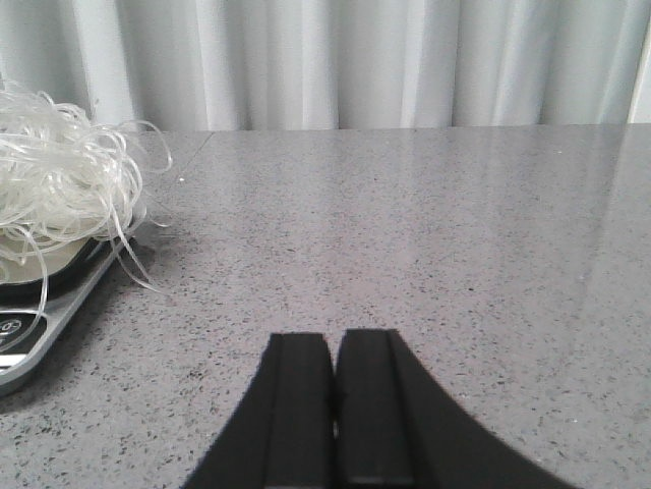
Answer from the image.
Query: Is it point (421, 268) or point (205, 100) that's closer to the camera?
Result: point (421, 268)
Query: How far back from the lens is point (545, 304)?
Result: roughly 302 millimeters
Query: Estimate the camera's range to point (413, 360).
Result: roughly 93 millimeters
Query: How far is point (222, 217) from where the picture was taken?
Result: roughly 421 millimeters
